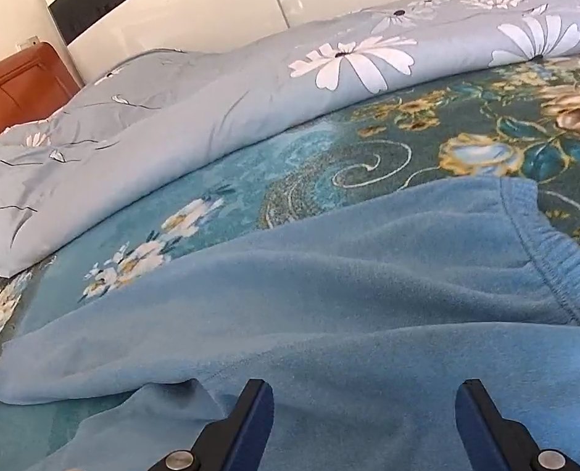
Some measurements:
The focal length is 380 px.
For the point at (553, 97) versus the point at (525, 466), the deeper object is the point at (553, 97).
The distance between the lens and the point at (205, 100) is 0.67 meters.
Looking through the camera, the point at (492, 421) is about 0.08 meters away.
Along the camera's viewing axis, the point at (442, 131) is 0.34 meters out.
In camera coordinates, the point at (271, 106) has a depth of 0.50 meters.
